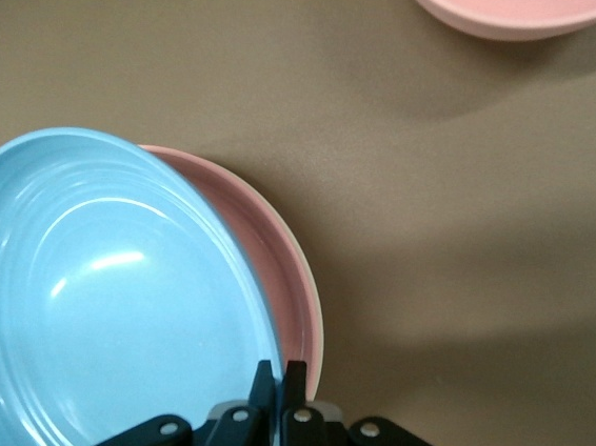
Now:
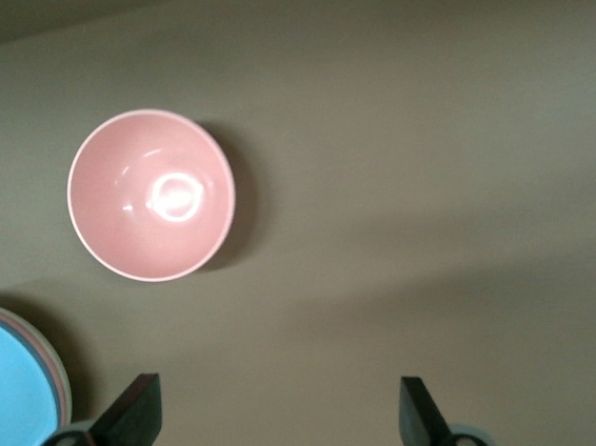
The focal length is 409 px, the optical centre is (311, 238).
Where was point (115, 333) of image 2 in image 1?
[387, 211]
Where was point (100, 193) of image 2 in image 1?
out of view
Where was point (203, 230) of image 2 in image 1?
out of view
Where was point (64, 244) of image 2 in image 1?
[299, 59]
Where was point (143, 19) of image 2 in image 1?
out of view
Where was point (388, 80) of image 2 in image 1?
out of view
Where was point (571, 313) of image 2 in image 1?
out of view
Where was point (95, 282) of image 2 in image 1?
[352, 120]
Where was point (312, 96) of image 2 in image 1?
out of view
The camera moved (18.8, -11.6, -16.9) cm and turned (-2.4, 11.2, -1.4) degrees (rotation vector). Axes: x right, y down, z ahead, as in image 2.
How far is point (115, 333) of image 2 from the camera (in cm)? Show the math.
In image 1: (387, 211)
Lens distortion: small
With the camera's turn undone = (387, 211) rotated by (2.4, -11.2, 1.4) degrees = (307, 195)
Disparity in x = 307 - 115 = 192 px
Pixels from centre = 307 - 311 = -4 px
Depth = (focal length · move right - pixels from centre · move ahead) / disparity = (409 · 18.8 - (-4) · (-16.9)) / 192 = (7689.2 - 67.6) / 192 = 7621.6 / 192 = 39.7 cm
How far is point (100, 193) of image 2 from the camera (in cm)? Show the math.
In image 1: out of view, so can't triangulate
Depth ≈ 34.4 cm
